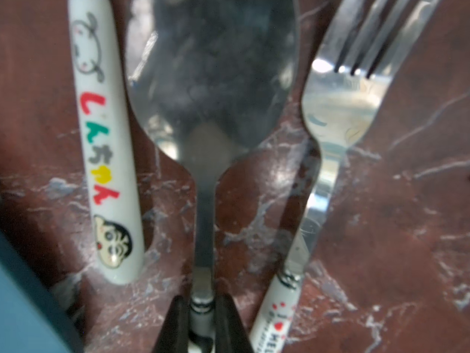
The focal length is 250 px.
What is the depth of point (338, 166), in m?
0.080
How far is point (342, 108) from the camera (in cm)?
7.4
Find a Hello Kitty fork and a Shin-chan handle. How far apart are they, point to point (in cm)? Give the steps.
Hello Kitty fork: pixel (339, 116), depth ≈ 7.5 cm
Shin-chan handle: pixel (106, 136), depth ≈ 6.9 cm
Offset in the image plane ≈ 6.7 cm
Depth offset = 7.5 - 6.9 = 0.6 cm
Distance = √(offset in the image plane² + depth offset²) = √(6.7² + 0.6²) = 6.7 cm
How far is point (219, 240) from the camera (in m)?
0.093
